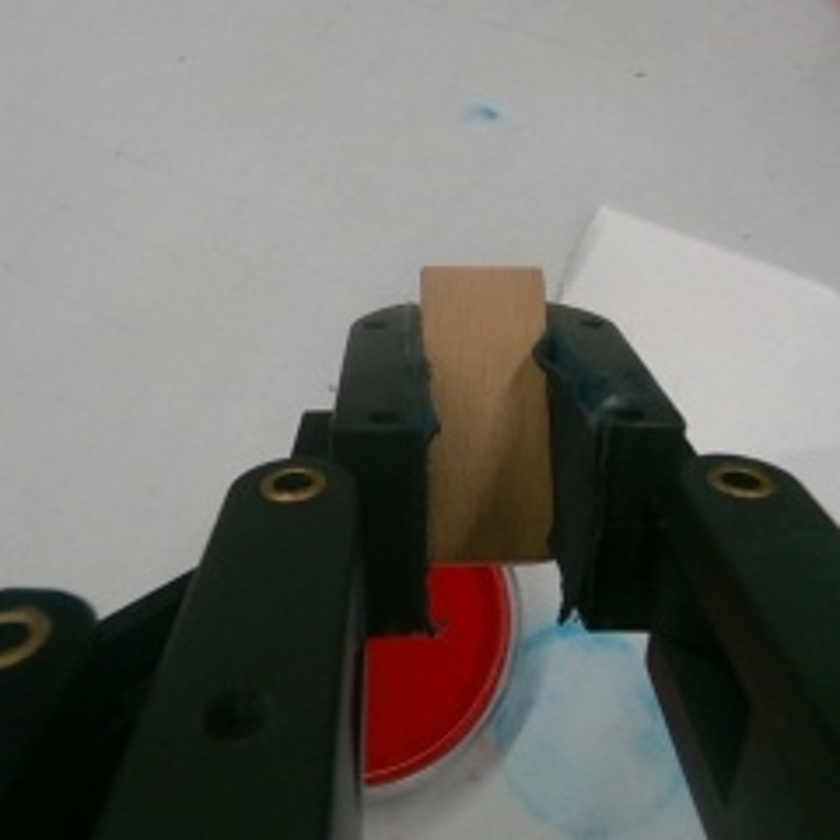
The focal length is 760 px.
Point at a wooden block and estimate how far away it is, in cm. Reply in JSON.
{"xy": [481, 302], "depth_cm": 10.4}
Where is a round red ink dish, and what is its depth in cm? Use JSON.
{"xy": [435, 673], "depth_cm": 17.8}
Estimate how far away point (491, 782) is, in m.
0.179
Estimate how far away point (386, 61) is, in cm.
29.7
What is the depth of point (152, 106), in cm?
29.7
